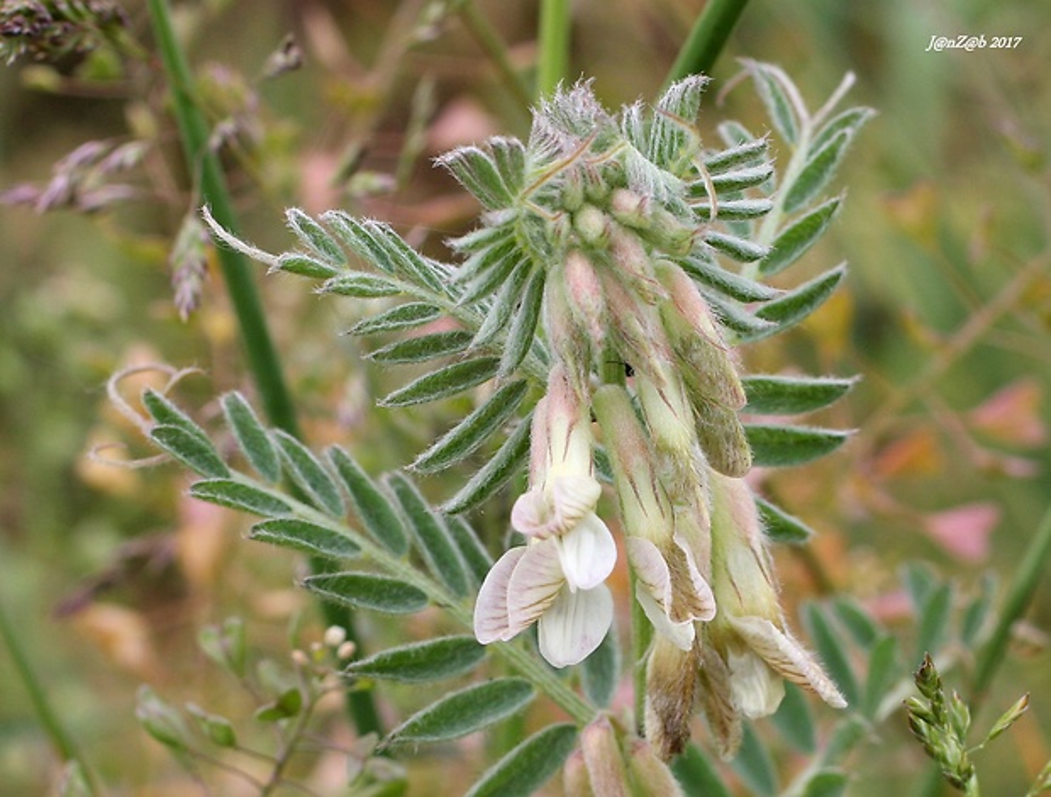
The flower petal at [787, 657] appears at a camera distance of 0.170 meters.
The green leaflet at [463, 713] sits 0.191 meters from the camera.
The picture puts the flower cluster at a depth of 0.181 meters.
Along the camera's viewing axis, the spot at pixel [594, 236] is 0.167 meters out.
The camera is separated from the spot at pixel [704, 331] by 0.168 meters.
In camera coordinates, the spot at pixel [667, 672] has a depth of 0.170 meters.
